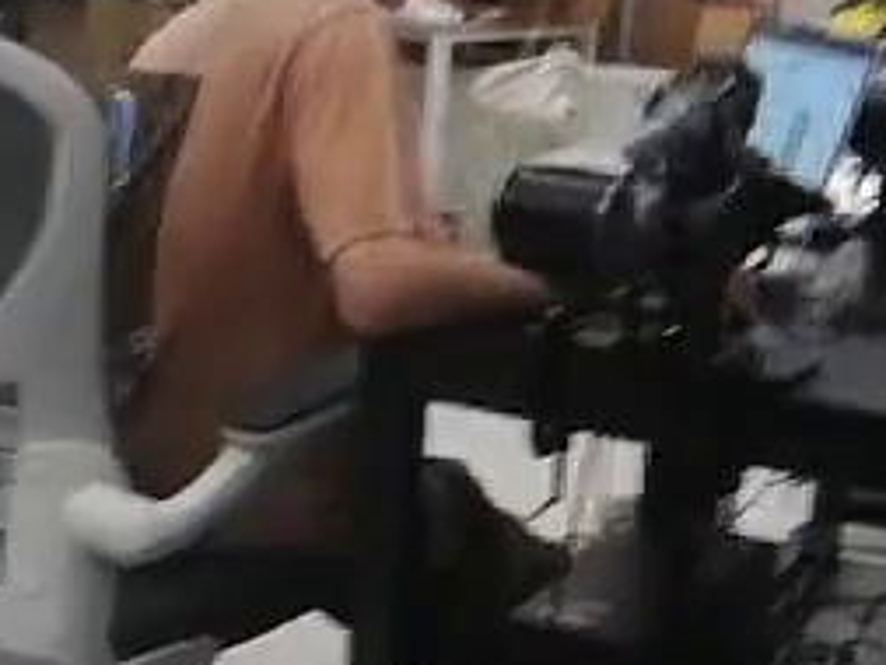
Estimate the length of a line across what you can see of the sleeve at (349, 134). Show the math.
Real size ≈ 11.3 cm
Endpoints: (288, 146), (409, 123)
Apparent size = sqrt((409 - 288)^2 + (146 - 123)^2) = 123 px
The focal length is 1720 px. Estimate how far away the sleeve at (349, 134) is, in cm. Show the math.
Distance from the camera = focal length * real size / apparent size = 1720 * 11.3 / 123 = 158.0 cm
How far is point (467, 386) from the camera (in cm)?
154.5
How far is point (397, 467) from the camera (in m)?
1.599
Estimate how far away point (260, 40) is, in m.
1.643
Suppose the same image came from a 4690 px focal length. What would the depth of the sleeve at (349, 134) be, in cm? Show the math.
Distance from the camera = focal length * real size / apparent size = 4690 * 11.3 / 123 = 430.9 cm
